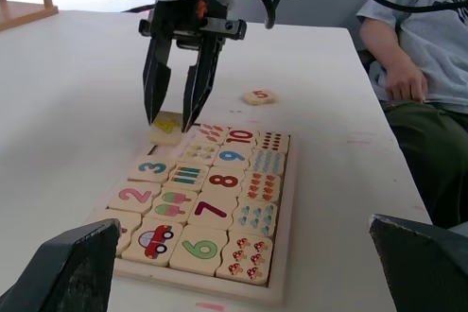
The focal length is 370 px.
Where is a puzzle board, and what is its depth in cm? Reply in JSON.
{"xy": [203, 205], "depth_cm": 24.9}
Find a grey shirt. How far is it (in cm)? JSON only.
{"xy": [461, 49], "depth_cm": 89.1}
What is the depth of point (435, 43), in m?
0.914
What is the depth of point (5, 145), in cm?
31.5
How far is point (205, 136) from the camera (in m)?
0.331
